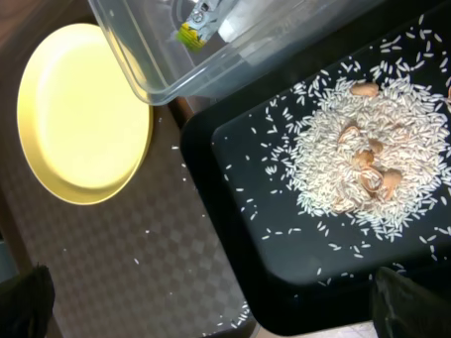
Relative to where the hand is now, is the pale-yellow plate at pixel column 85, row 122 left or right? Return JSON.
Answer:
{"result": "left"}
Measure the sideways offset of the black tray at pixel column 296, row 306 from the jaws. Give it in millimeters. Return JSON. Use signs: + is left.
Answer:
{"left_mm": -75}
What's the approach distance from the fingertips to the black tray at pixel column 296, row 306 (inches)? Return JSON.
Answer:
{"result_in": 5.1}
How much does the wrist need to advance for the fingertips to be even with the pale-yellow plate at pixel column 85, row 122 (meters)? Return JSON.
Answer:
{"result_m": 0.271}
